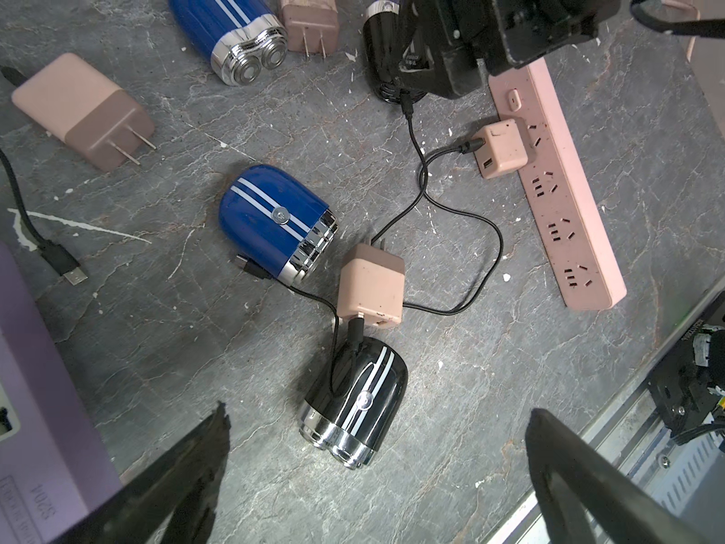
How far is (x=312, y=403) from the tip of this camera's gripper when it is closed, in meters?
0.099

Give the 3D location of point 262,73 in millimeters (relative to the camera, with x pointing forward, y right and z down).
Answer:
(227, -75, -140)

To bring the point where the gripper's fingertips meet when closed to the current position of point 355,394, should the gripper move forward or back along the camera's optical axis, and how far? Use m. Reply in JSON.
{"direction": "forward", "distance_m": 0.091}

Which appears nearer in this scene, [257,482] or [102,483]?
[102,483]

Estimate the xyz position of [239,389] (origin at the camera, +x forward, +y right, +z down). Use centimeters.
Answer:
(20.1, -7.8, 7.0)

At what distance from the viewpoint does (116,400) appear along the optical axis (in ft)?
0.601

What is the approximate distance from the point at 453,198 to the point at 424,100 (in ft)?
0.286

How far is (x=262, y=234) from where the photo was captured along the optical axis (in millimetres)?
185

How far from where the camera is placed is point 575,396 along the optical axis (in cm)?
27.8

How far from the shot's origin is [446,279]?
25.2 cm

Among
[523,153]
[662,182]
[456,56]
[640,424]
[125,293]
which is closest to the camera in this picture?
[456,56]

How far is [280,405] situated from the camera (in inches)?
8.14

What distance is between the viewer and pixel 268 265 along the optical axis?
19.2 cm

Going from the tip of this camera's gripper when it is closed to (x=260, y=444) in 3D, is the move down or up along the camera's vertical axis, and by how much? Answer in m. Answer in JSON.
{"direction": "down", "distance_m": 0.056}

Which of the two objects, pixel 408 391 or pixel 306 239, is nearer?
pixel 306 239

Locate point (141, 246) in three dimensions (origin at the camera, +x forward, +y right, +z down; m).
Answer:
(0.194, -0.136, -0.015)

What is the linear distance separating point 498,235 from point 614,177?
187 mm

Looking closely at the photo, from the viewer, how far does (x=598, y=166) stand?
1.063ft

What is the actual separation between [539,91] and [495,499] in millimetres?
320

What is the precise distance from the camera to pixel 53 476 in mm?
150

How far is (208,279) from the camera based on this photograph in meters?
0.203

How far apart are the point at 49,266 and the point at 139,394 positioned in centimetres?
8.4

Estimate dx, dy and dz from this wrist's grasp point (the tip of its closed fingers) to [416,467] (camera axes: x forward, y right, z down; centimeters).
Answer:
(13.1, 3.6, 8.8)

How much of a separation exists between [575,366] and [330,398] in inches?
9.54

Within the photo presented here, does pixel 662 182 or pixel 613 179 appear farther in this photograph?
pixel 662 182

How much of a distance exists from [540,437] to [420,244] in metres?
0.177

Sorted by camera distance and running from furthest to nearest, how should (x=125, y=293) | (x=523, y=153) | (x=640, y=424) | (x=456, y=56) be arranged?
(x=640, y=424) → (x=523, y=153) → (x=125, y=293) → (x=456, y=56)
